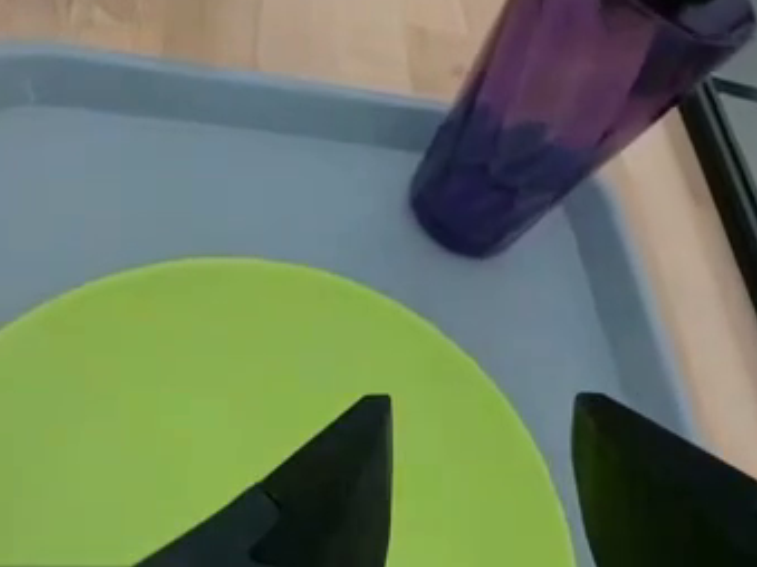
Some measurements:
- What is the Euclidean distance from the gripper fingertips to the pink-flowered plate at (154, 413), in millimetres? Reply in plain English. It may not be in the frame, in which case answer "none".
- none
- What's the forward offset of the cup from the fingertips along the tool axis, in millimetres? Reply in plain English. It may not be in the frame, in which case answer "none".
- 190 millimetres in the pointing direction.
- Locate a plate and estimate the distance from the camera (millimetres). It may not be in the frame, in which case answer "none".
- (139, 429), 267 millimetres
